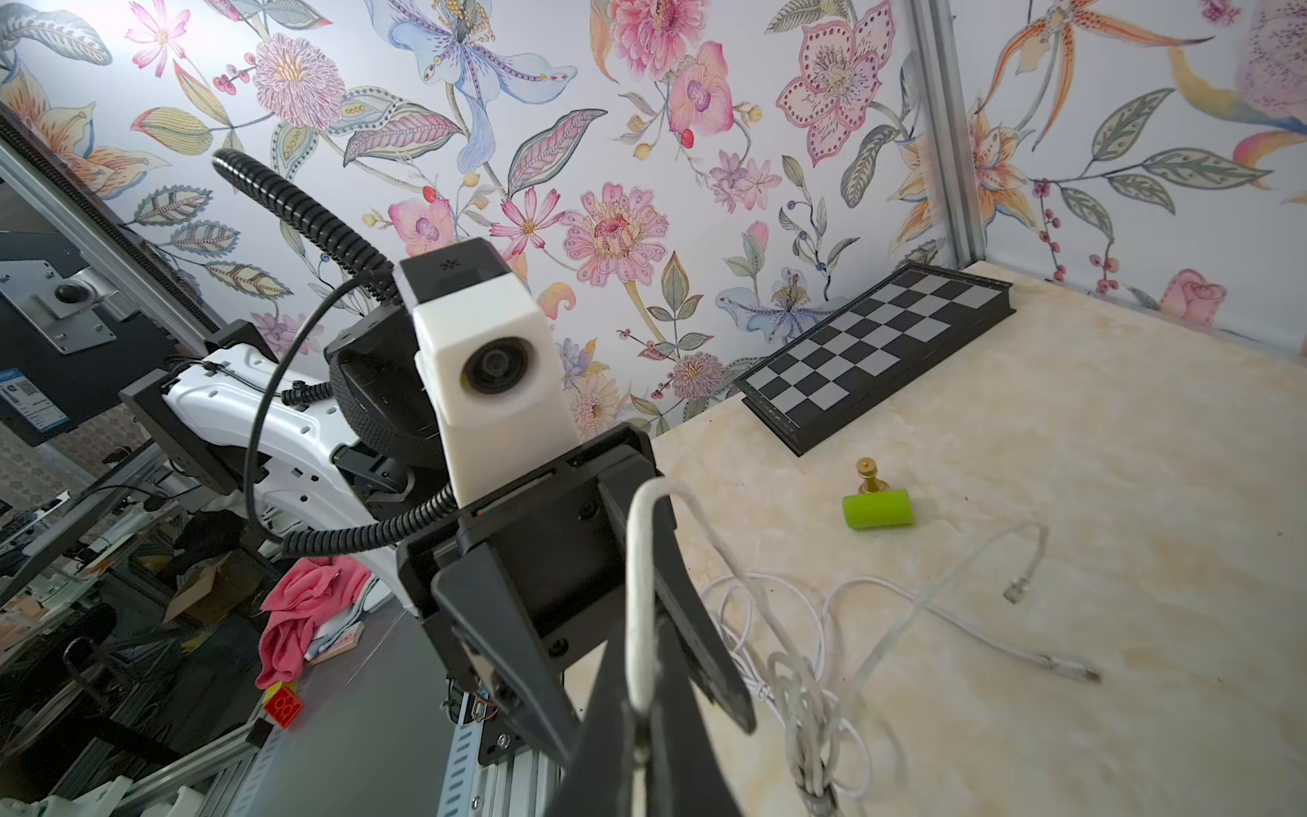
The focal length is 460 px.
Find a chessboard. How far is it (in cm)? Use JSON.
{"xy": [928, 310], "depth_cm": 58.4}
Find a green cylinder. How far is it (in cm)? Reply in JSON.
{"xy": [868, 508], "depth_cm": 43.7}
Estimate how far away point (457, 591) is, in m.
0.13
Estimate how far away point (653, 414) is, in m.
0.80
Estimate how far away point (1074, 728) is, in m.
0.28
